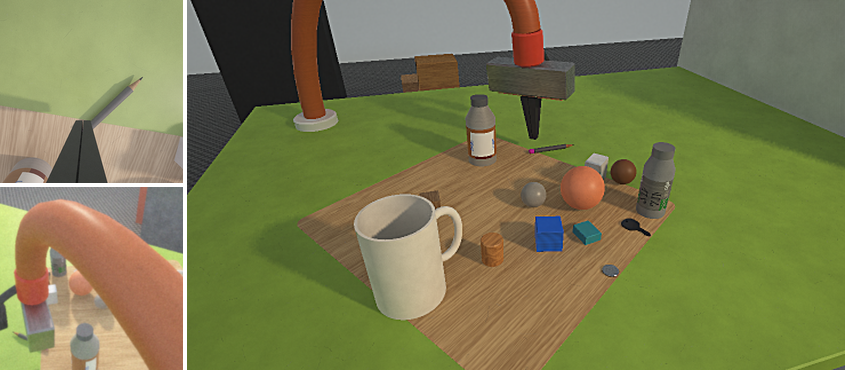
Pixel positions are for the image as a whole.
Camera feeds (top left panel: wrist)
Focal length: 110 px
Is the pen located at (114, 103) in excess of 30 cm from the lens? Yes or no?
No.
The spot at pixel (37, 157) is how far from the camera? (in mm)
Approximately 136 mm.
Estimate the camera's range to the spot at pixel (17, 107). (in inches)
4.8 in or so.
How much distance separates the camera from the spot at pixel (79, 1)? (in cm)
10.7 cm or so.
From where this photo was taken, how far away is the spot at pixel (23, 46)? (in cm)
11.0 cm.
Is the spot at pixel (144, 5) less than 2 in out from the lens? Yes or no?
No.
